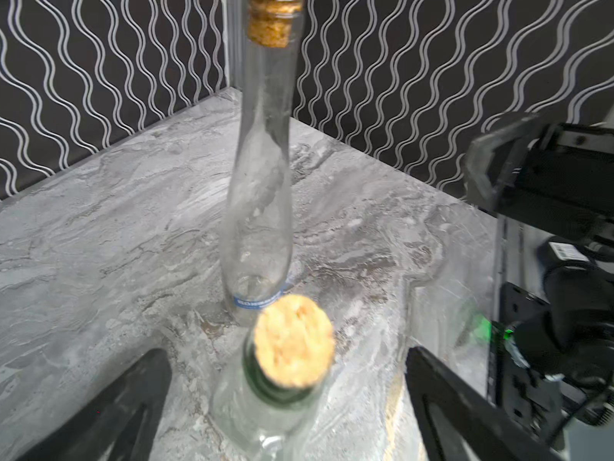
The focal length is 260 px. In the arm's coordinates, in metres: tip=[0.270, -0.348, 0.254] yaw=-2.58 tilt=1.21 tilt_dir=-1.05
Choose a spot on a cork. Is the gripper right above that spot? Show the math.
Cork: at (278, 18)
Spot straight below the gripper: (262, 431)
Offset right in the image ≈ -0.014 m (measured parallel to the ground, though from here the point appears right of the landing spot)
Offset up in the image ≈ 0.111 m
Image right, in the arm's axes = (cos(yaw), sin(yaw)) = (cos(-2.58), sin(-2.58)) = (-0.846, -0.533)
Image up, in the arm's axes = (-sin(yaw), cos(yaw)) = (0.533, -0.846)
Move = offset right × image right + offset up × image up = -0.014 × (-0.846, -0.533) + 0.111 × (0.533, -0.846) = (0.071, -0.086) m
New position = tip + move = (0.270, -0.348) + (0.071, -0.086) = (0.341, -0.434) m
Distance to move = √(0.071² + (-0.086)²) = 0.112 m
Lined up (within 0.02 m)? 0.112 ≥ 0.02, so no
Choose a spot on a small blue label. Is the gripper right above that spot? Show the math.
Small blue label: at (248, 304)
Spot straight below the gripper: (262, 431)
Offset right in the image ≈ -0.026 m
Offset up in the image ≈ 0.094 m
Image right, in the arm's axes = (cos(yaw), sin(yaw)) = (cos(-2.58), sin(-2.58)) = (-0.846, -0.533)
Image up, in the arm's axes = (-sin(yaw), cos(yaw)) = (0.533, -0.846)
Move = offset right × image right + offset up × image up = -0.026 × (-0.846, -0.533) + 0.094 × (0.533, -0.846) = (0.072, -0.066) m
New position = tip + move = (0.270, -0.348) + (0.072, -0.066) = (0.342, -0.414) m
Distance to move = √(0.072² + (-0.066)²) = 0.098 m
Lined up (within 0.02 m)? 0.098 ≥ 0.02, so no
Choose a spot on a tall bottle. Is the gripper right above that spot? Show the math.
Tall bottle: at (255, 236)
Spot straight below the gripper: (262, 431)
Offset right in the image ≈ -0.021 m
Offset up in the image ≈ 0.105 m
Image right, in the arm's axes = (cos(yaw), sin(yaw)) = (cos(-2.58), sin(-2.58)) = (-0.846, -0.533)
Image up, in the arm's axes = (-sin(yaw), cos(yaw)) = (0.533, -0.846)
Move = offset right × image right + offset up × image up = -0.021 × (-0.846, -0.533) + 0.105 × (0.533, -0.846) = (0.074, -0.078) m
New position = tip + move = (0.270, -0.348) + (0.074, -0.078) = (0.344, -0.426) m
Distance to move = √(0.074² + (-0.078)²) = 0.108 m
Lined up (within 0.02 m)? 0.108 ≥ 0.02, so no
